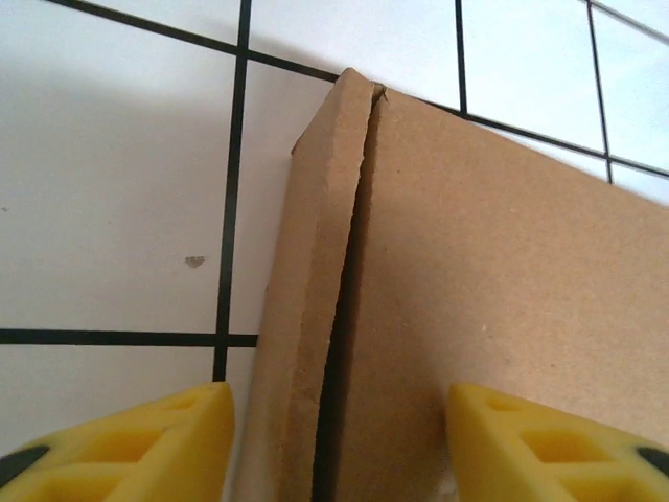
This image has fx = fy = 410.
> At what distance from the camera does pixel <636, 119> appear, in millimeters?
roughly 243 millimeters
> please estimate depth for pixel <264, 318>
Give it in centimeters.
roughly 12.7 centimeters
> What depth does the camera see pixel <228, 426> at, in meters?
roughly 0.088 meters
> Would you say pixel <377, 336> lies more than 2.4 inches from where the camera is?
yes
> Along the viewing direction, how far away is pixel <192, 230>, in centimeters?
roughly 12.9 centimeters
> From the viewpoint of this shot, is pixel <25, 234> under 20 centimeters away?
yes
